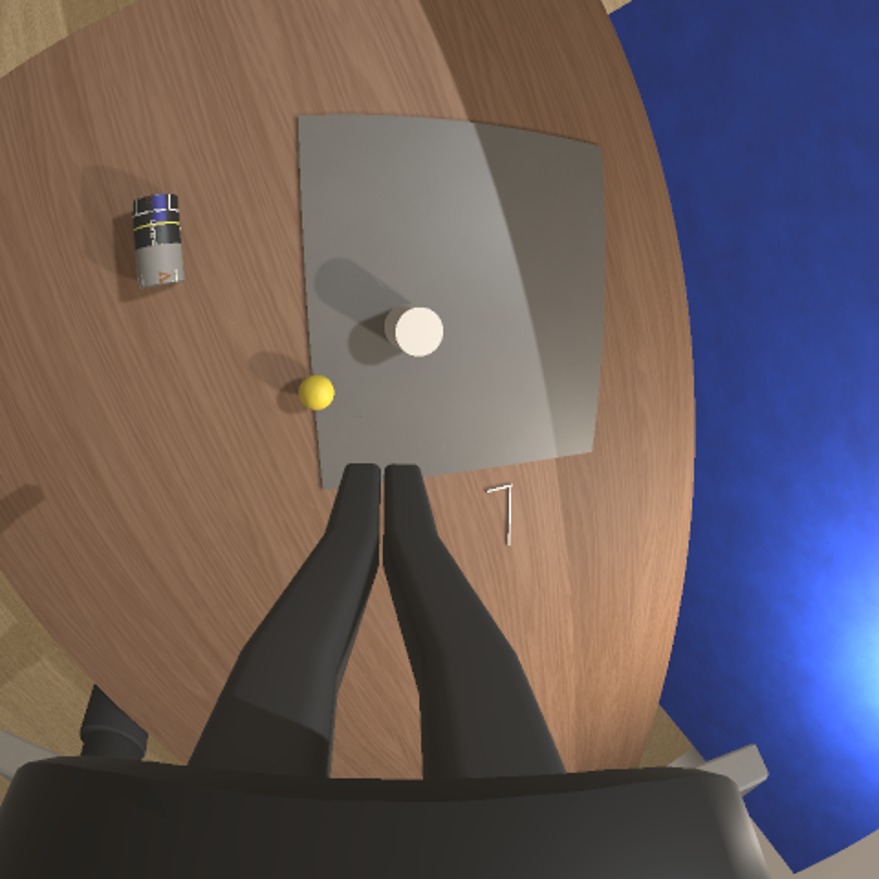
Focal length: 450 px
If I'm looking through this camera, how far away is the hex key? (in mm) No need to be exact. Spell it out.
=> Four hundred twelve millimetres
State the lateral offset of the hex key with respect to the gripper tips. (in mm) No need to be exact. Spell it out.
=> One hundred seventeen millimetres right
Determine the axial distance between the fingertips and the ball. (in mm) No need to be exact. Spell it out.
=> Two hundred millimetres
